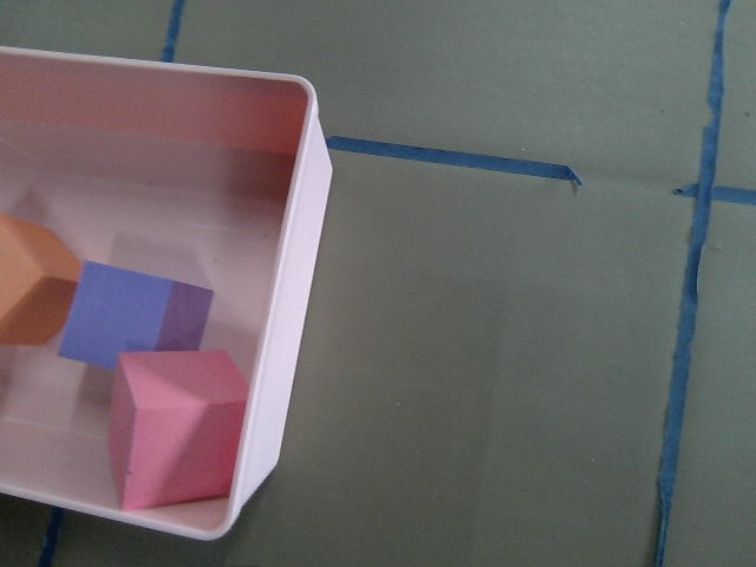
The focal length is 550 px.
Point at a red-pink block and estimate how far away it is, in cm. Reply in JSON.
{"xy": [180, 402], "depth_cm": 27.9}
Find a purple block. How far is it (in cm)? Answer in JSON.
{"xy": [124, 310], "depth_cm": 33.0}
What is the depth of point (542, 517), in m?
0.350
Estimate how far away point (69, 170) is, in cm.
41.3
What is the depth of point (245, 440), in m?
0.272
